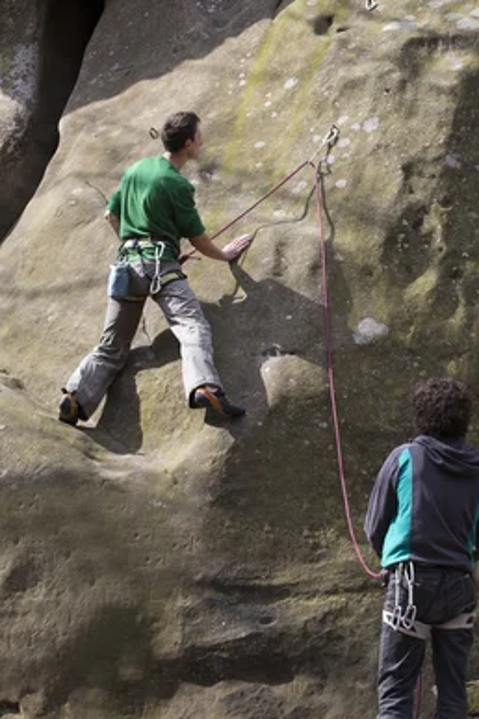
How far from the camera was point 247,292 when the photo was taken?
8327 millimetres

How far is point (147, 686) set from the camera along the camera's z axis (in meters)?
7.43

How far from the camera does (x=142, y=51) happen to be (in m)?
10.2

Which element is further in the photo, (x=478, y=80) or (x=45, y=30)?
(x=45, y=30)

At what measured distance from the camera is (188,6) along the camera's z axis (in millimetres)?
10266

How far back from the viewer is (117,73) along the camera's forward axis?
1018 cm

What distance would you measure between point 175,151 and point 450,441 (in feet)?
8.77

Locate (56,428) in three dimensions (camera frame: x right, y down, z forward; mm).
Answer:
(-973, 366, 8026)

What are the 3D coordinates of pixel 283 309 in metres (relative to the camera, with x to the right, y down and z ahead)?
(0.24, -0.27, 8.21)

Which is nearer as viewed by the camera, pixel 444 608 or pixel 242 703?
pixel 444 608

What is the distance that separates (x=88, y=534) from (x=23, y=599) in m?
0.45

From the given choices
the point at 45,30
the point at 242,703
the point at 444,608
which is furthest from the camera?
the point at 45,30

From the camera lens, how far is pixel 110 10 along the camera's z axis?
10663mm

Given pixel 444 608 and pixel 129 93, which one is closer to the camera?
pixel 444 608

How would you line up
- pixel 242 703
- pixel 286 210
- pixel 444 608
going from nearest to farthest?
1. pixel 444 608
2. pixel 242 703
3. pixel 286 210

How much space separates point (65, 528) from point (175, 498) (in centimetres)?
57

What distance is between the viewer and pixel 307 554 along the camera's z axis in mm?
7600

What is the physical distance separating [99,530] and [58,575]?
301 mm

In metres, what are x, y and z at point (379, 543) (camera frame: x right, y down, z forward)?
(0.60, 0.79, 6.41)

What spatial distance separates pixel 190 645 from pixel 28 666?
801 millimetres

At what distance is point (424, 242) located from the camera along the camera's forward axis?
329 inches

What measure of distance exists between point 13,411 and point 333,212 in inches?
82.9

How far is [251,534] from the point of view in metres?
7.61
